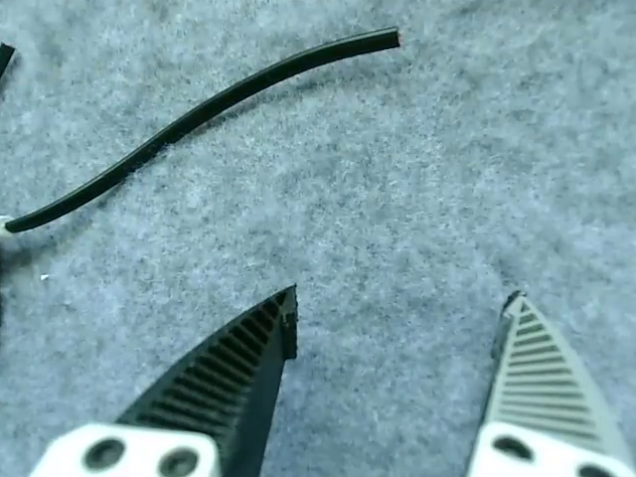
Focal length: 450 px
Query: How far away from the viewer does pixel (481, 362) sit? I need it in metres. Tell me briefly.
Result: Roughly 0.121 m from the viewpoint.
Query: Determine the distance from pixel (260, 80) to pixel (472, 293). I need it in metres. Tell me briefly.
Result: Somewhere around 0.086 m.
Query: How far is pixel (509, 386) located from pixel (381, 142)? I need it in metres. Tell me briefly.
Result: I'd say 0.071 m.
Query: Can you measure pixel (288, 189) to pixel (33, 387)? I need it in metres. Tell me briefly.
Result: Roughly 0.105 m in a straight line.
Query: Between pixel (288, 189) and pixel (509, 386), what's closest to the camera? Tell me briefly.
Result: Pixel (509, 386) is nearer.
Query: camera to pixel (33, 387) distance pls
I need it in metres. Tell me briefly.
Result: Its depth is about 0.148 m.
